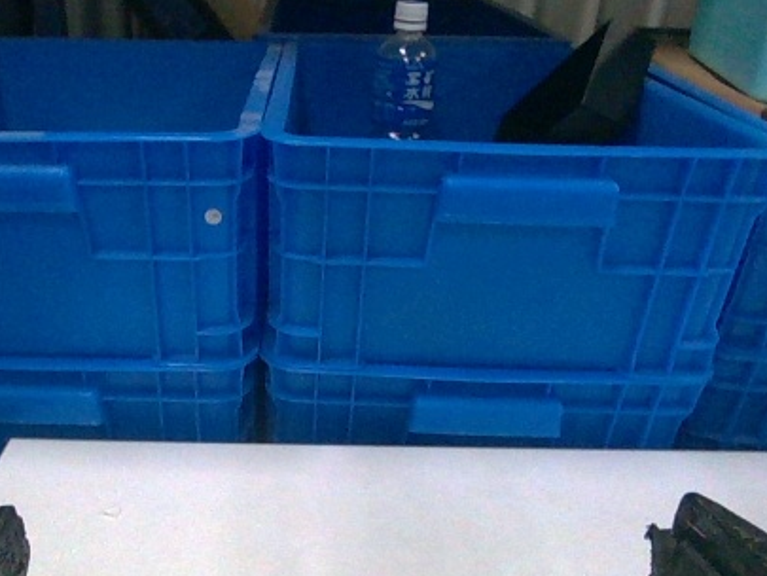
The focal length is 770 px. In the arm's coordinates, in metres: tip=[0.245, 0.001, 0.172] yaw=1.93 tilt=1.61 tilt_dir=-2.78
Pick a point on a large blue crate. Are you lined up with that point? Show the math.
Large blue crate: at (381, 406)
Where the gripper would land if lowered vertically: below the image
Gap right in the image ≈ 0.062 m
Gap up in the image ≈ 0.382 m
Image right, in the arm's axes = (cos(yaw), sin(yaw)) = (cos(1.93), sin(1.93)) = (-0.352, 0.936)
Image up, in the arm's axes = (-sin(yaw), cos(yaw)) = (-0.936, -0.352)
Move = gap right * image right + gap up * image up = 0.062 * (-0.352, 0.936) + 0.382 * (-0.936, -0.352) = (-0.379, -0.076) m
Goal = tip + move = (0.245, 0.001) + (-0.379, -0.076) = (-0.134, -0.075) m
Distance to move = sqrt((-0.379)^2 + (-0.076)^2) = 0.387 m
Lined up (within 0.02 m)? 0.387 >= 0.02, so no
